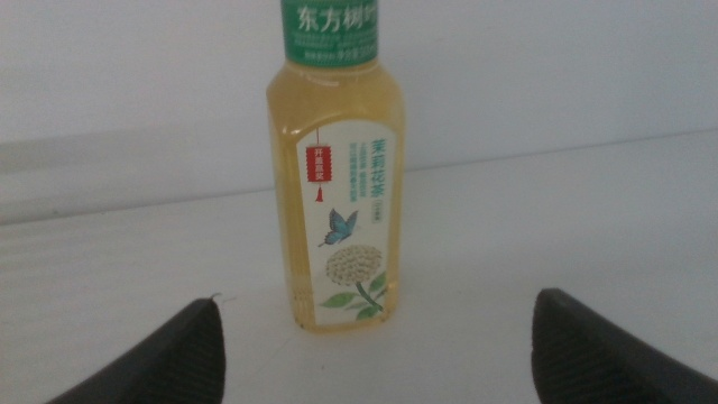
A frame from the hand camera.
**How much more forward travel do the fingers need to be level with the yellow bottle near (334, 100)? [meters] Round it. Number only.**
0.11

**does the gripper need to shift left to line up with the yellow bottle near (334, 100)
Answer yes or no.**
yes

